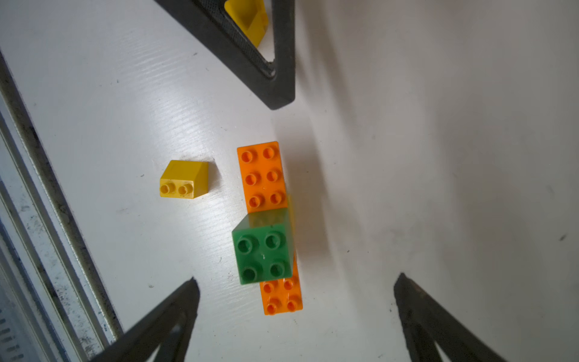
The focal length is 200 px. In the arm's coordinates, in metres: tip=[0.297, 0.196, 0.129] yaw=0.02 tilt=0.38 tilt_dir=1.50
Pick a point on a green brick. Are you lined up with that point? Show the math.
Green brick: pixel (263, 250)
Going straight down, the gripper lands at: (291, 265)
Error right in the image: about -0.017 m
Error up in the image: about 0.008 m
Image right, in the arm's axes = (cos(yaw), sin(yaw)) = (cos(0.02), sin(0.02)) = (1.000, 0.020)
Image up, in the arm's axes = (-sin(yaw), cos(yaw)) = (-0.020, 1.000)
Move = error right * image right + error up * image up = -0.017 * (1.000, 0.020) + 0.008 * (-0.020, 1.000) = (-0.017, 0.008) m
Target = tip + move = (0.297, 0.196) + (-0.017, 0.008) = (0.280, 0.204) m
Distance to move = sqrt((-0.017)^2 + 0.008^2) = 0.019 m
Lined up (within 0.02 m)? 0.019 < 0.02, so yes
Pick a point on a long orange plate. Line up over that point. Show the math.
Long orange plate: pixel (261, 175)
Going straight down, the gripper lands at: (291, 265)
Error right in the image: about -0.021 m
Error up in the image: about 0.047 m
Image right, in the arm's axes = (cos(yaw), sin(yaw)) = (cos(0.02), sin(0.02)) = (1.000, 0.020)
Image up, in the arm's axes = (-sin(yaw), cos(yaw)) = (-0.020, 1.000)
Move = error right * image right + error up * image up = -0.021 * (1.000, 0.020) + 0.047 * (-0.020, 1.000) = (-0.022, 0.047) m
Target = tip + move = (0.297, 0.196) + (-0.022, 0.047) = (0.275, 0.243) m
Distance to move = sqrt((-0.022)^2 + 0.047^2) = 0.052 m
Lined up to begin with (within 0.02 m)? 0.052 >= 0.02, so no
